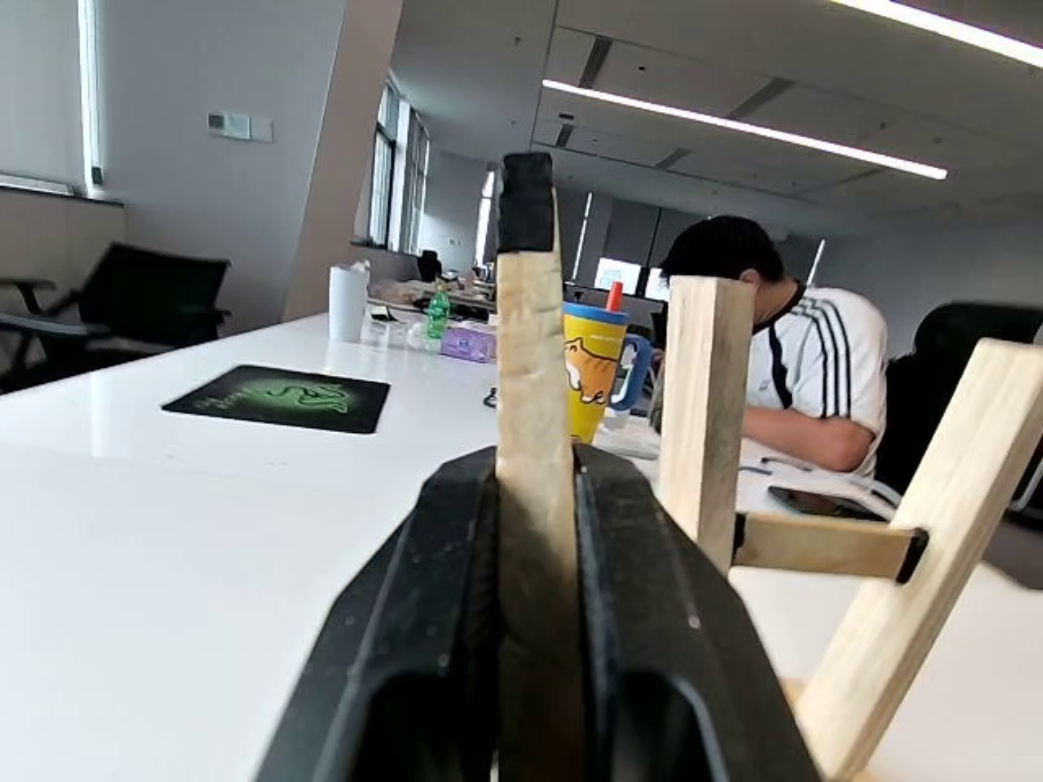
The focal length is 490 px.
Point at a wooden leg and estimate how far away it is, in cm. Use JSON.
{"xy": [711, 310], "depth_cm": 18.3}
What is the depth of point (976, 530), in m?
0.229
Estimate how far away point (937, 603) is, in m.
0.232
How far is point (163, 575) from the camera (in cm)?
32.2
